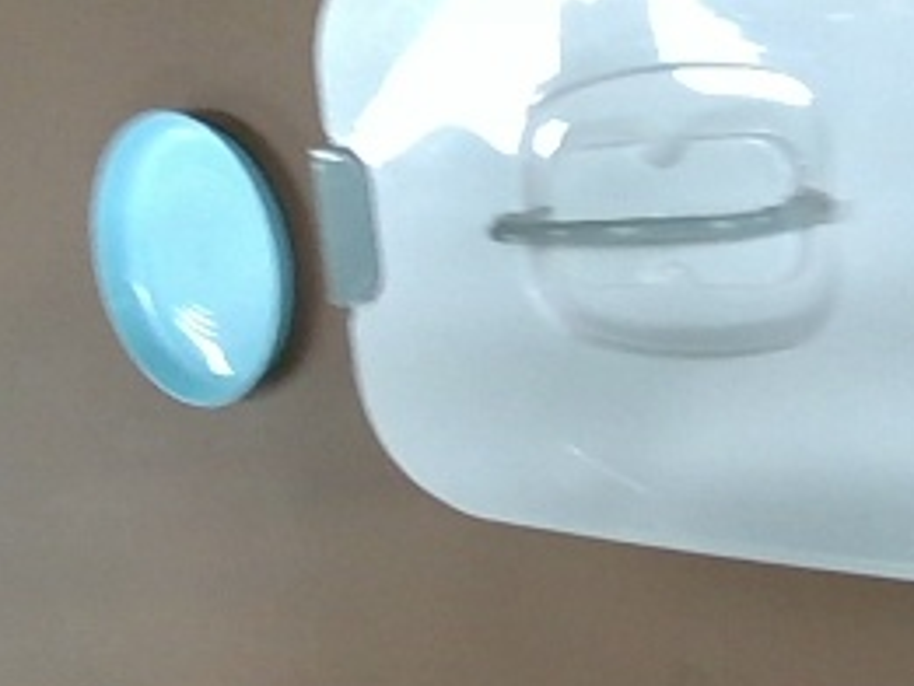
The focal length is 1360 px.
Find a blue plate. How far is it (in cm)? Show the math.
Position in the image: (187, 222)
Edges: (192, 117), (192, 404)
Span in the image = 404 - 117 = 287 px
Real span: about 18.5 cm
Depth = focal length * real span / span in the image = 1360 * 18.5 / 287 = 87.7 cm
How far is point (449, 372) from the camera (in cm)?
52.6
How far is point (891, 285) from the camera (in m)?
0.410
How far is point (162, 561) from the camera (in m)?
0.933
